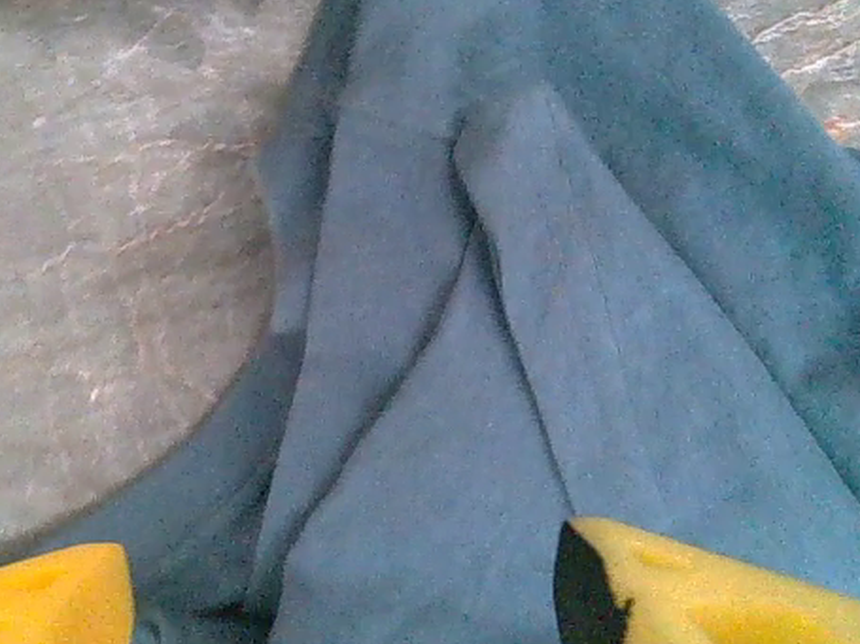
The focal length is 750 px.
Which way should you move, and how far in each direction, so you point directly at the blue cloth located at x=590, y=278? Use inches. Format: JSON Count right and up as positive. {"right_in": 2.1, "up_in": 0.1}
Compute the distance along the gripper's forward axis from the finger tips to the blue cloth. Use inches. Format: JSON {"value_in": 3.1}
